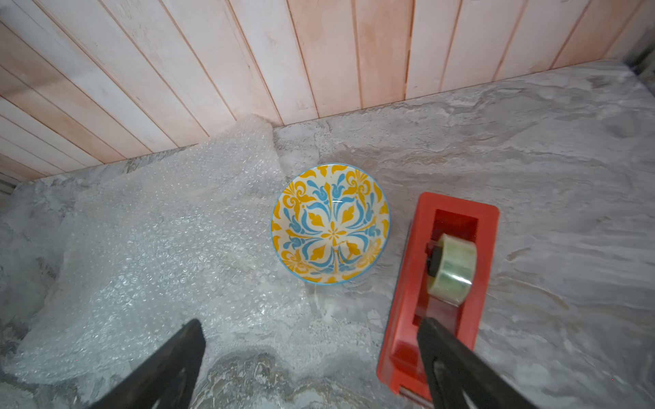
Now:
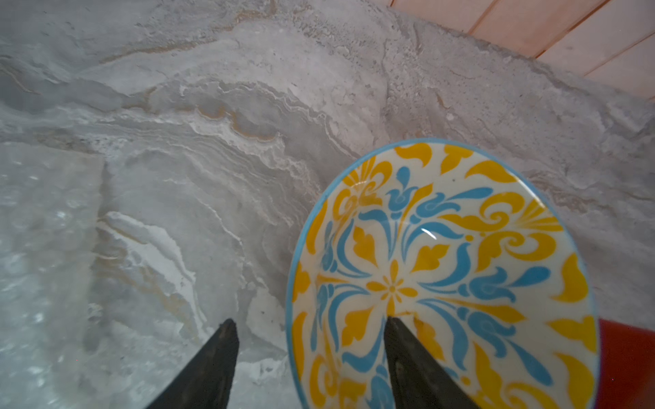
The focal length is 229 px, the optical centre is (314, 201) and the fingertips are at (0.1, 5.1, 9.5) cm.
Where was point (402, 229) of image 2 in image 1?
[332, 207]
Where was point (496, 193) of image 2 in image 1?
[345, 174]
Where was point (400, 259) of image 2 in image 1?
[334, 220]
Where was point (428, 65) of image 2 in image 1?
[336, 134]
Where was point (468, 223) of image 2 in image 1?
[350, 191]
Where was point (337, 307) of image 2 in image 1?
[307, 248]
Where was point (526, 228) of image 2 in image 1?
[359, 182]
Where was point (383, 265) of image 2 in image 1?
[327, 225]
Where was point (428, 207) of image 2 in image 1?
[335, 192]
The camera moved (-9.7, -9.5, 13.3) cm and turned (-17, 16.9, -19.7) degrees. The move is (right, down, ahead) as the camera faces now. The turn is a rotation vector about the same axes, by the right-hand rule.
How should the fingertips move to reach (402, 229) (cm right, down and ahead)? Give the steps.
In image 1: (332, 207)
Lens distortion: small
Corrected for the turn = (332, 207) rotated by (17, -16.9, 19.7) degrees = (273, 132)
Parallax in x = 273 - 402 = -129 px
Pixels from centre = 273 - 314 = -41 px
Depth = (focal length * move right - pixels from centre * move ahead) / parallax = (229 * (-9.7) - (-41) * 13.3) / (-129) = (-2221.3 - (-545.3)) / (-129) = -1676 / (-129) = 13.0 cm
Right of the camera = (x - centre x) * depth / focal length = (402 - 314) * 13.0 / 229 = 5.0 cm
Down from the camera = (y - centre y) * depth / focal length = (229 - 201) * 13.0 / 229 = 1.6 cm
Offset = (right, down, depth) - fingertips = (5.0, 1.6, 13.0) - (0.1, 5.1, 9.5) = (4.9, -3.5, 3.5) cm
If I closed now, would that point be between the fingertips? no
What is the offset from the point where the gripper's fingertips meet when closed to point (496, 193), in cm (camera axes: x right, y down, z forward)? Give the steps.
In image 1: (345, 174)
Lens distortion: small
Corrected for the turn = (345, 174) rotated by (17, -16.9, 19.7) degrees = (298, 103)
Parallax in x = 298 - 496 = -198 px
Pixels from centre = 298 - 314 = -16 px
Depth = (focal length * move right - pixels from centre * move ahead) / parallax = (229 * (-9.7) - (-16) * 13.3) / (-198) = (-2221.3 - (-212.8)) / (-198) = -2008.5 / (-198) = 10.1 cm
Right of the camera = (x - centre x) * depth / focal length = (496 - 314) * 10.1 / 229 = 8.0 cm
Down from the camera = (y - centre y) * depth / focal length = (193 - 201) * 10.1 / 229 = -0.4 cm
Offset = (right, down, depth) - fingertips = (8.0, -0.4, 10.1) - (0.1, 5.1, 9.5) = (7.9, -5.5, 0.6) cm
If I closed now, would that point be between the fingertips? no
